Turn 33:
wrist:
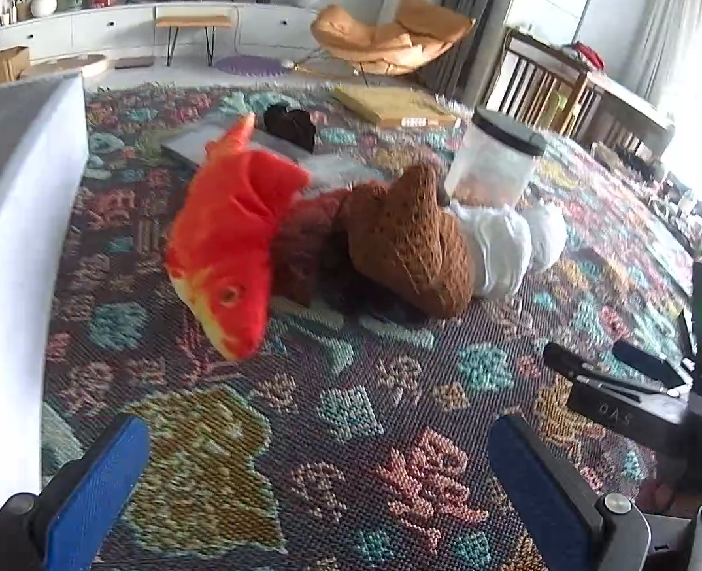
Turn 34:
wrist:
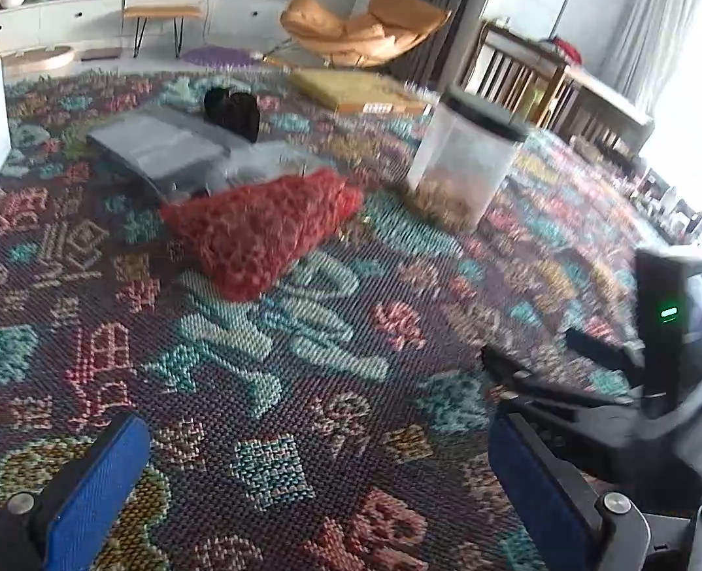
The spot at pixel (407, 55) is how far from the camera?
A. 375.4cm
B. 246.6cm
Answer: B
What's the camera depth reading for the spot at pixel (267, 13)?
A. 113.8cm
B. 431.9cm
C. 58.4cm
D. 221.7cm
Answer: D
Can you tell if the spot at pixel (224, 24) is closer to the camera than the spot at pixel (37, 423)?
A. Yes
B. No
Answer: B
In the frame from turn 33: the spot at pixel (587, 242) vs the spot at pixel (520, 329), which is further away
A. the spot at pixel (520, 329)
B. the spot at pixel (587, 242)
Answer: B
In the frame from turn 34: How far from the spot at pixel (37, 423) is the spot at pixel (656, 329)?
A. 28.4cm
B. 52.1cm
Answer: A
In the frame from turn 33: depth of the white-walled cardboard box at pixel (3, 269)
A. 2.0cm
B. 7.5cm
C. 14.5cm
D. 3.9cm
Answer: C
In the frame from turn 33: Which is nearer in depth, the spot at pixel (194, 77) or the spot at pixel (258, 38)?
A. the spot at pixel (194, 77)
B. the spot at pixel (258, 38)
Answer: A
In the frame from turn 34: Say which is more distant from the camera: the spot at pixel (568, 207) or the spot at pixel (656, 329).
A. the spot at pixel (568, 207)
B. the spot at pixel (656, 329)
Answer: A
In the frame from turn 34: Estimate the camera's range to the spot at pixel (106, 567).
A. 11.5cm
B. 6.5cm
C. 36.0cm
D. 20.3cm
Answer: A
